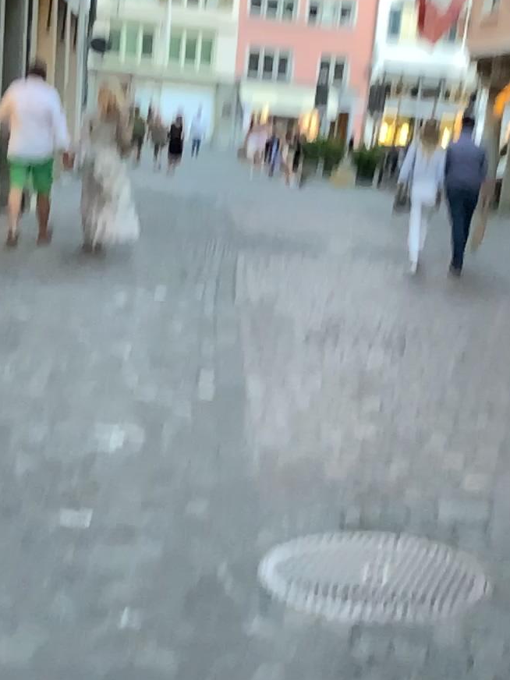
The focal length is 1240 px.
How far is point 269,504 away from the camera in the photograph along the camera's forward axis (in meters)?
4.12

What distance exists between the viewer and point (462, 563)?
356cm

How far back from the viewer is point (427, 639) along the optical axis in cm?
310

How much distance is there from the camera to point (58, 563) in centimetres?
357
